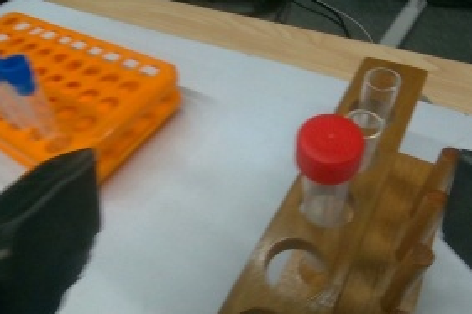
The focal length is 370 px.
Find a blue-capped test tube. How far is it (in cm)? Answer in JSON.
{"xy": [12, 66], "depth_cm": 20.4}
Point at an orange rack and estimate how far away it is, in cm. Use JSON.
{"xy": [108, 86], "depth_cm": 28.3}
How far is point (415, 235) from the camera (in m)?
0.180
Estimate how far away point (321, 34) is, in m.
0.421
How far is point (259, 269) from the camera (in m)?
0.134
